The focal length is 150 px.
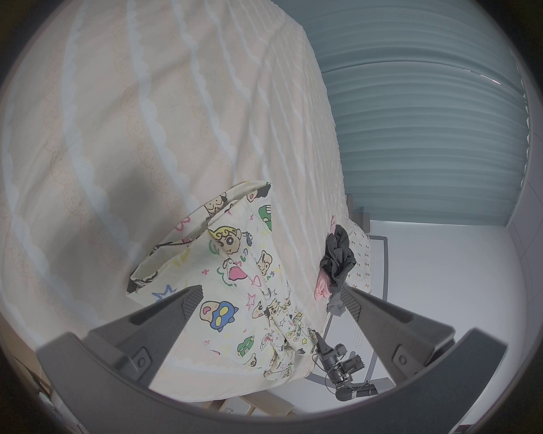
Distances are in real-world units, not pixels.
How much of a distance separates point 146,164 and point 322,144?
2.172 feet

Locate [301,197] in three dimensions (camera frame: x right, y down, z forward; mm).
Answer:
(85, -55, 395)

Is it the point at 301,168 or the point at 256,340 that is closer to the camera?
the point at 256,340

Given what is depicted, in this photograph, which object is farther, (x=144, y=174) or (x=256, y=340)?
(x=256, y=340)

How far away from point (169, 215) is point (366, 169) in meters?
1.64

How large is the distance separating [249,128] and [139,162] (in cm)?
17.1

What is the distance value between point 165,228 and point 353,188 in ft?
5.95

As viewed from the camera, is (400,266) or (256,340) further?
(400,266)

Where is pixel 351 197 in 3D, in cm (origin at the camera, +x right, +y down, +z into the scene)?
(98.4, -23.9, 163.9)

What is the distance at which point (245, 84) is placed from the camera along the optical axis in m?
0.19

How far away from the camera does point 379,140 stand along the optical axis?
102.8 centimetres

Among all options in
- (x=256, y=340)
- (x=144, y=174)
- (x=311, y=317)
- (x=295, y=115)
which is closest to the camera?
(x=144, y=174)

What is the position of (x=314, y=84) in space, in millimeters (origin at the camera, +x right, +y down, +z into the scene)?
(216, -655, 550)

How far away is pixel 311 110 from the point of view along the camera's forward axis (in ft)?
1.57

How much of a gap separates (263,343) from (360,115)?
1556 millimetres

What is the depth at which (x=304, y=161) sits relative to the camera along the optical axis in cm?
39.3

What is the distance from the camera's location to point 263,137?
246 millimetres

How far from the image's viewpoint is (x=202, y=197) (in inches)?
6.22

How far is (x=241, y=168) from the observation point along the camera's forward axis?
20.8 cm

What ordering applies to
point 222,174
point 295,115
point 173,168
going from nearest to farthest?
1. point 173,168
2. point 222,174
3. point 295,115

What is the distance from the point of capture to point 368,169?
126.7 cm

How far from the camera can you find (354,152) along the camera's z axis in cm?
122.4

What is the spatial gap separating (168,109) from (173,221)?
0.393 ft
